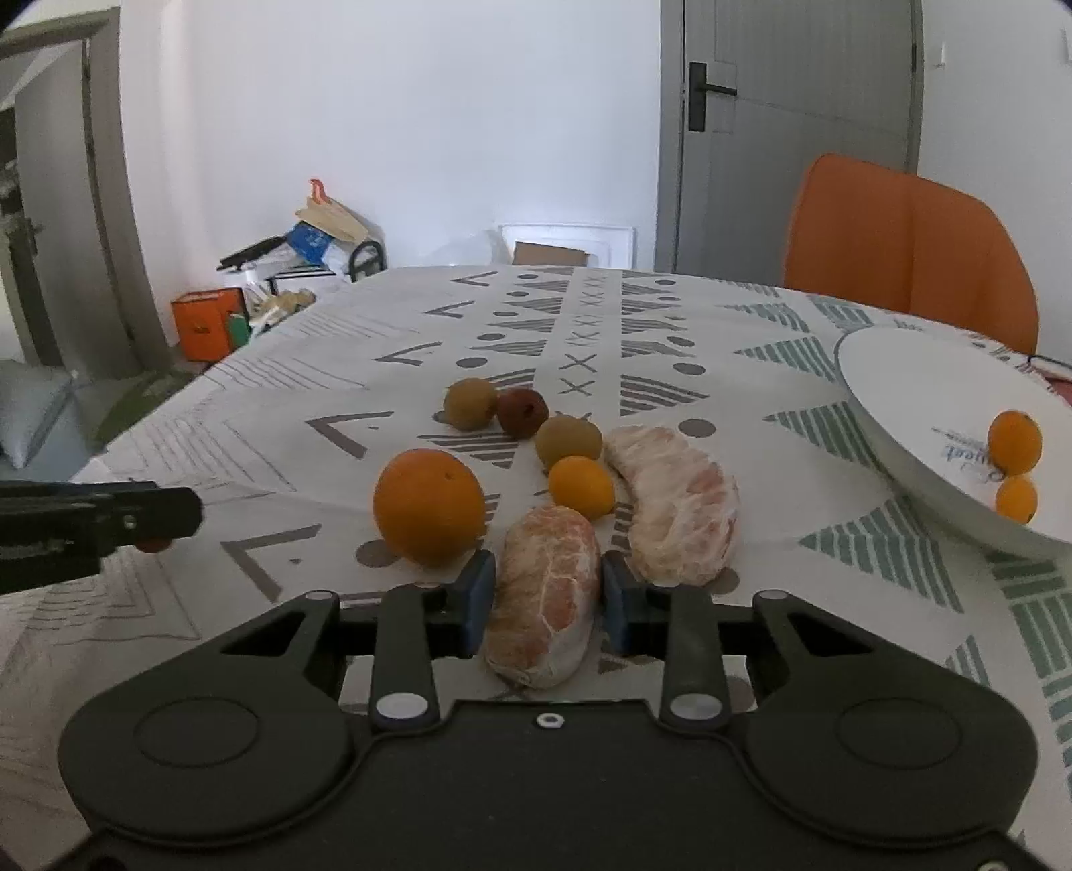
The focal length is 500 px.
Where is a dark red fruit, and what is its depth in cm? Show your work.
Position in the image: (520, 413)
Opposite edges: (499, 422), (544, 400)
Span in the image = √((544 - 499)² + (422 - 400)²) = 50 px
Physical span ≈ 2.4 cm
Depth = focal length · physical span / span in the image = 500 · 2.4 / 50 = 24.0 cm
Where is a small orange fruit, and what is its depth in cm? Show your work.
Position in the image: (581, 488)
Opposite edges: (550, 470), (616, 502)
Span in the image = √((616 - 550)² + (502 - 470)²) = 73 px
Physical span ≈ 2.9 cm
Depth = focal length · physical span / span in the image = 500 · 2.9 / 73 = 19.9 cm
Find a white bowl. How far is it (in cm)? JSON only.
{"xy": [892, 374], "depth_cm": 25.7}
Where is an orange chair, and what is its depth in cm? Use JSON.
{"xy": [904, 247], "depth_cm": 59.0}
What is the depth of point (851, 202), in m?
0.570
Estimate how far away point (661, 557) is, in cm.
16.7
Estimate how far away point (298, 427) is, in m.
0.252
